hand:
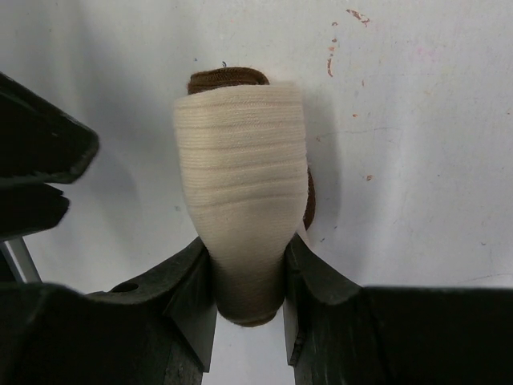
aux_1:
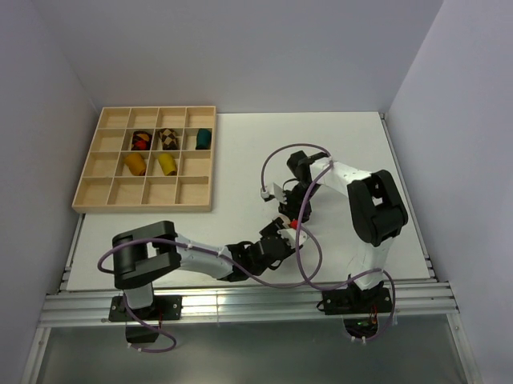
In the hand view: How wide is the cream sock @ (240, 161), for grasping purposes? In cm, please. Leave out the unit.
4.3
